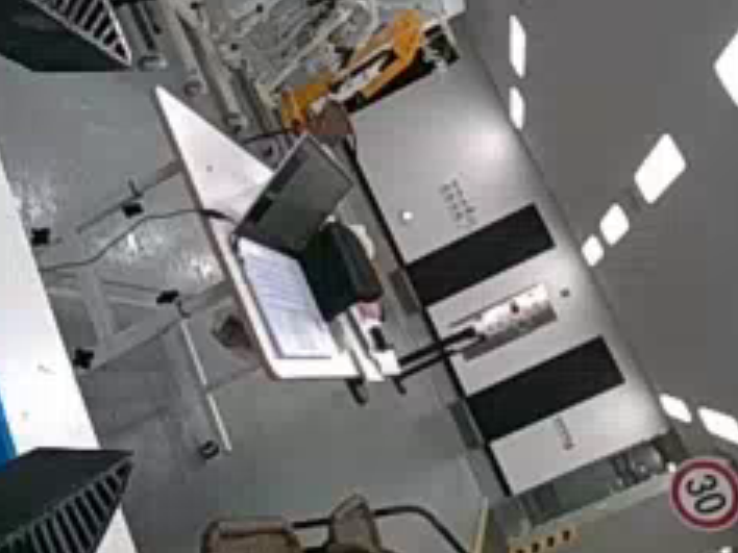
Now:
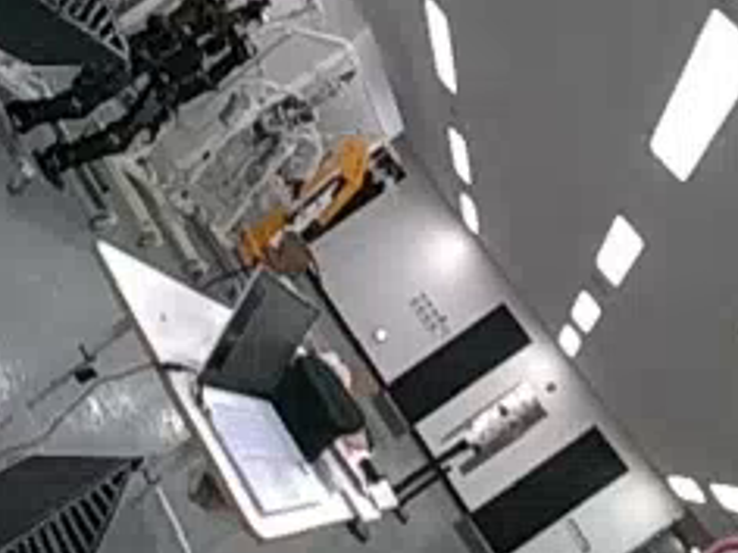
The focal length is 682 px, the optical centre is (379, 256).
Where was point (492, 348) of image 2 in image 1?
[515, 246]
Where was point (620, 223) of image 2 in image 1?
[666, 141]
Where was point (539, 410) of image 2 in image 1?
[549, 313]
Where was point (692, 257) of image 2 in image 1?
[732, 187]
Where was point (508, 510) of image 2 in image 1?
[501, 400]
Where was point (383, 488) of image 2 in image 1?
[388, 357]
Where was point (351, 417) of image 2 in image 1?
[370, 286]
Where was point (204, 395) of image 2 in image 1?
[240, 244]
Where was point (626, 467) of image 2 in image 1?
[623, 379]
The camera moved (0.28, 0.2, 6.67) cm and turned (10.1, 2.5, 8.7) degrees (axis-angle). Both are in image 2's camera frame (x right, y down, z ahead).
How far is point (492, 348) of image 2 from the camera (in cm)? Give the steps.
Match in image 1: (515, 246)
Lens distortion: small
Without the rotation = (515, 246) rotated by (-10.1, -2.5, -8.7) degrees = (492, 348)
Parallax in x = 492 - 492 = 0 px, too small to triangulate
Depth ≈ 884.8 cm
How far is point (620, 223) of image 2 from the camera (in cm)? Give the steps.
Match in image 1: (666, 141)
Lens distortion: small
Without the rotation = (666, 141) rotated by (-10.1, -2.5, -8.7) degrees = (616, 225)
Parallax in x = 616 - 620 = -4 px, too small to triangulate
Depth ≈ 491.2 cm
